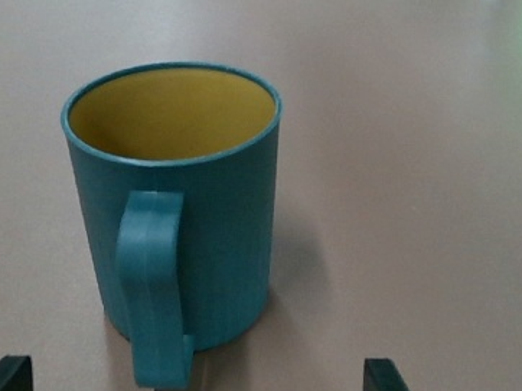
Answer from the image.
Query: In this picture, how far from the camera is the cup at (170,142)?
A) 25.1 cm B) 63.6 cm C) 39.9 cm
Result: A)
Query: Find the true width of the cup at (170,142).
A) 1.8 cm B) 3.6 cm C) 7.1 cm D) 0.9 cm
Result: C)
